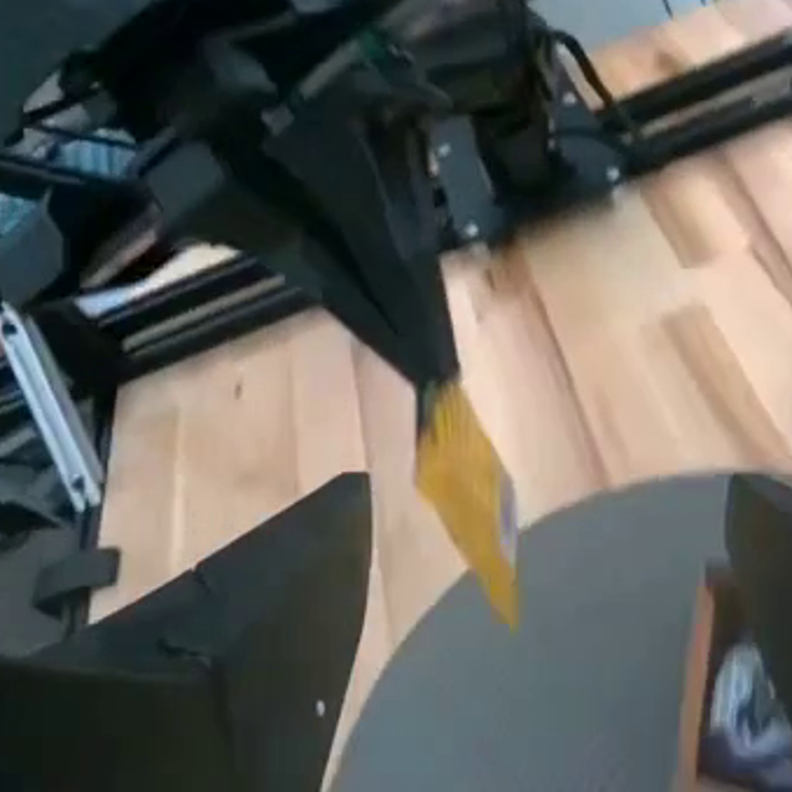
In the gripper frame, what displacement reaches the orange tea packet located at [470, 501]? 1.4cm to the left, 3.8cm down, 6.8cm forward
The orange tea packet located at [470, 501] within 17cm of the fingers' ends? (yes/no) Yes
